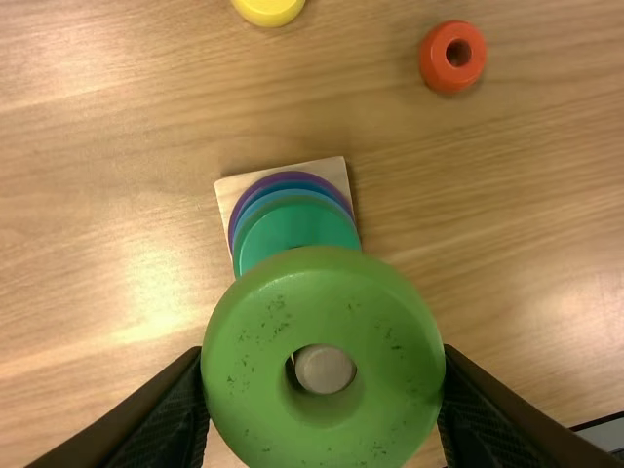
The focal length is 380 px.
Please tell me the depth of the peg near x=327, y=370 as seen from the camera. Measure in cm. 8.3
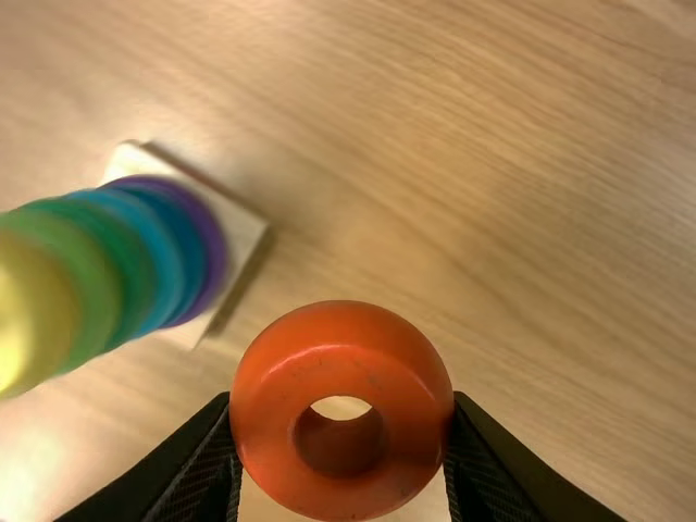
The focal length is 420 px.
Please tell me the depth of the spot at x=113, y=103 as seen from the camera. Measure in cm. 22.7
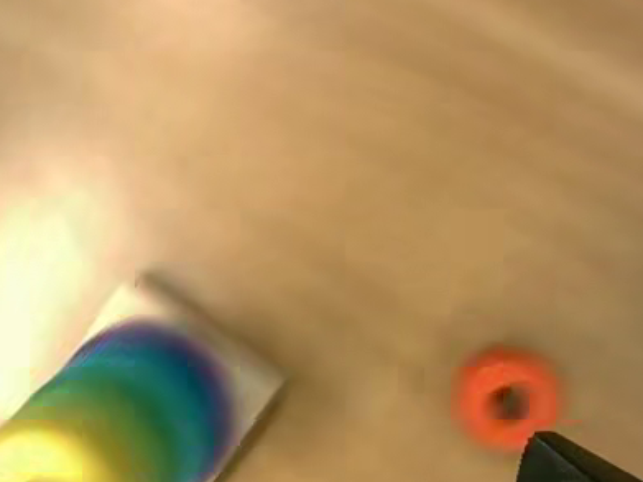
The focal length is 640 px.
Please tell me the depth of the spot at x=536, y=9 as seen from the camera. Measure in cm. 30.1
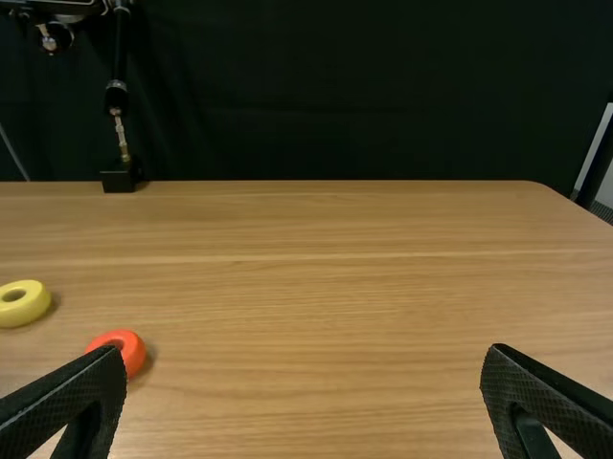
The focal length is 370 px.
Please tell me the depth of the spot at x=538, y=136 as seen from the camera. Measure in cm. 71.9
